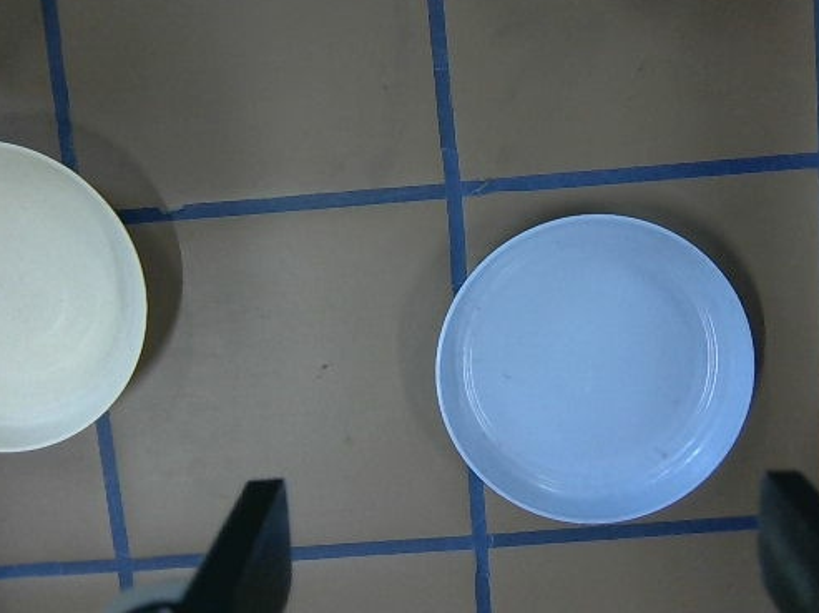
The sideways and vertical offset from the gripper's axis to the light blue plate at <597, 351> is 0.07m right and 0.07m down.
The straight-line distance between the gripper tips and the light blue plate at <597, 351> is 0.35m.
